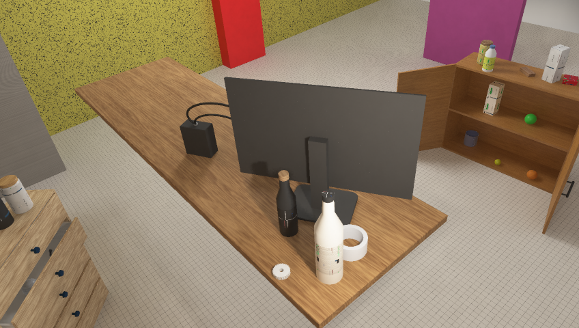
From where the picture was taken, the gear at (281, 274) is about 1.20 m away.
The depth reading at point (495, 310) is 2.04 m.
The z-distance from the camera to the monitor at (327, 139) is 1.25 m.
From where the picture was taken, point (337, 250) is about 1.10 m away.
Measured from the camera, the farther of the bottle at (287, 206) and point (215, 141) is point (215, 141).
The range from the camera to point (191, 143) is 1.69 m.
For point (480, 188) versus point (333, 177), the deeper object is point (480, 188).
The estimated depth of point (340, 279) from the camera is 1.19 m.
